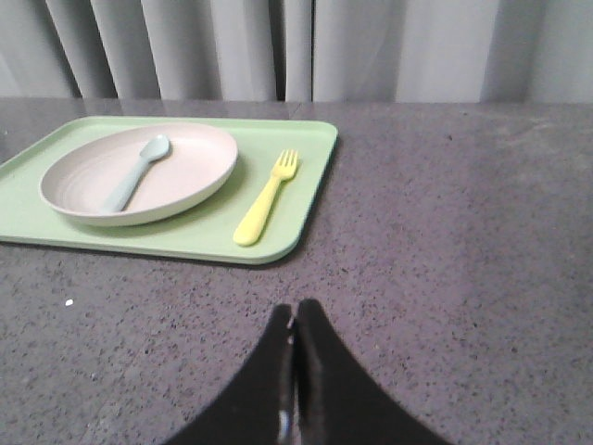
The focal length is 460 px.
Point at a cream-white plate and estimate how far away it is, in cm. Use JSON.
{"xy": [77, 184], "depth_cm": 48.5}
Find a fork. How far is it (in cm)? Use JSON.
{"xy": [247, 232], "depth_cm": 39.1}
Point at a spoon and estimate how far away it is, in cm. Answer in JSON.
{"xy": [157, 148], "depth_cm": 54.1}
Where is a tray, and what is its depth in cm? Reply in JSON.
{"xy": [198, 234], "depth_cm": 40.9}
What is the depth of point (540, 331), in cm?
29.2
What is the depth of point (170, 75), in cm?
71.4
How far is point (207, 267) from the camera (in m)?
0.373
